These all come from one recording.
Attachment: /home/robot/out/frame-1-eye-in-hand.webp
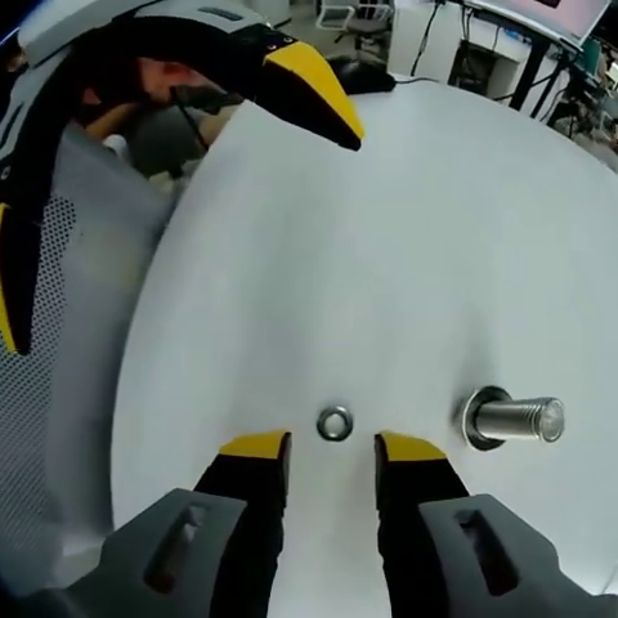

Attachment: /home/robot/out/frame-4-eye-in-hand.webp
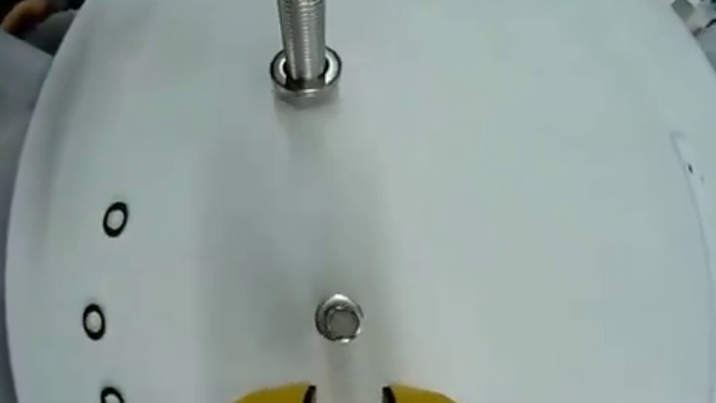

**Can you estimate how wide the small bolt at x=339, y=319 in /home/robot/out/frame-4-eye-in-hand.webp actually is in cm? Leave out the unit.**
2.0

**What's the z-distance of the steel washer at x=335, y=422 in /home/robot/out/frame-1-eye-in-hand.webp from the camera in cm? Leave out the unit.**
13.4

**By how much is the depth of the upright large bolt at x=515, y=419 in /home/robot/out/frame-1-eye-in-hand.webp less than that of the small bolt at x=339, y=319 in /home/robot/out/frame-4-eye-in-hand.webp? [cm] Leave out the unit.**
5.1

